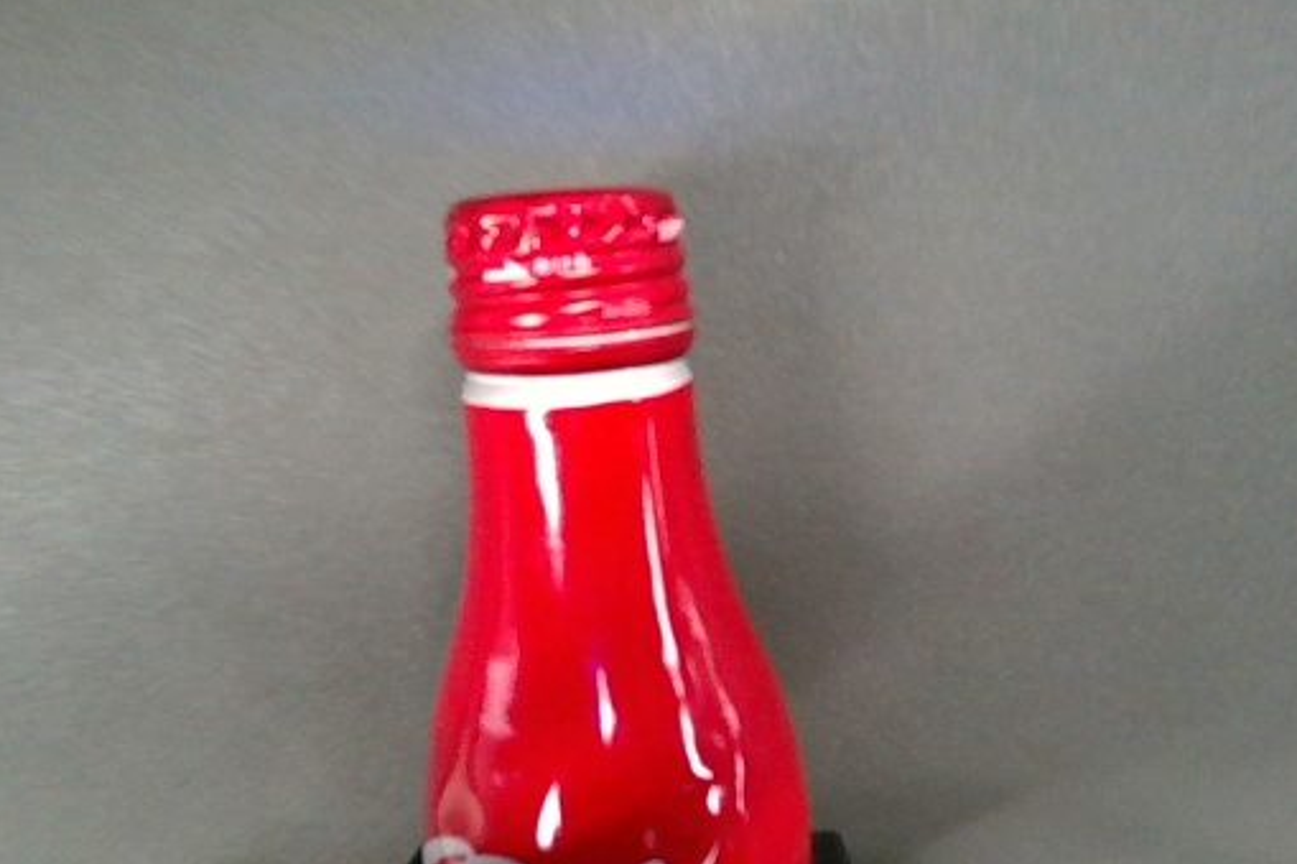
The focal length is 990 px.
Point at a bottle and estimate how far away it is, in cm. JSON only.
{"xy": [617, 801], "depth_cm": 10.3}
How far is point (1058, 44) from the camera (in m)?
0.138
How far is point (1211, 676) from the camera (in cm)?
16.6
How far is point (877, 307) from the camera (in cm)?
14.7
